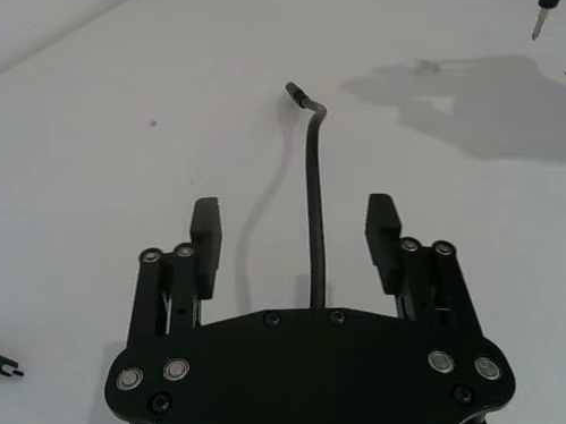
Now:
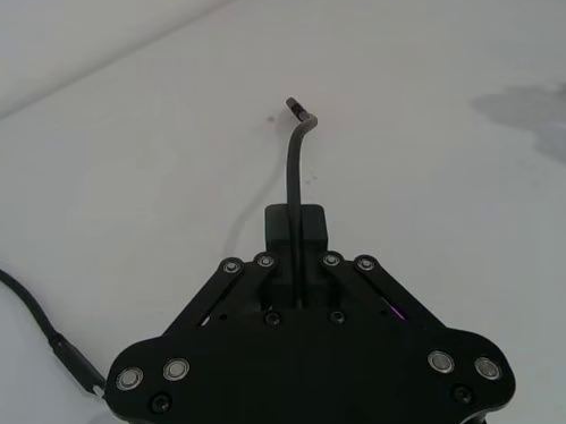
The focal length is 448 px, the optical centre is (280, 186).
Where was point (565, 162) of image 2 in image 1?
[426, 130]
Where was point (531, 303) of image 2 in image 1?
hidden
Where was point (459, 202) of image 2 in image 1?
[338, 176]
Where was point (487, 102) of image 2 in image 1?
[358, 83]
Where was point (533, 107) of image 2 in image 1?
[398, 83]
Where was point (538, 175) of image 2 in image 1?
[404, 143]
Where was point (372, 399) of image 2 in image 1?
on the gripper
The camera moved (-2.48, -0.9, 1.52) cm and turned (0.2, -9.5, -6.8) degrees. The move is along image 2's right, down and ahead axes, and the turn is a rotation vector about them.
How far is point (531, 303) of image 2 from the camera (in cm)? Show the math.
In image 1: hidden, so can't triangulate
Depth by eye ≈ 24.8 cm
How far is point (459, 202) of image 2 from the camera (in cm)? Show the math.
In image 1: (338, 176)
Lens distortion: small
Without the rotation = (338, 176) rotated by (-0.2, 9.5, 6.8) degrees = (416, 189)
Shift in x = 416 − 459 = -43 px
Pixels from centre = 416 − 280 = 136 px
Depth = (focal length × move right − pixels from centre × move ahead) ÷ shift = (448 × (-2.48) − 136 × 1.52) ÷ (-43) = (-1111.04 − 206.72) ÷ (-43) = -1317.76 ÷ (-43) = 30.6 cm
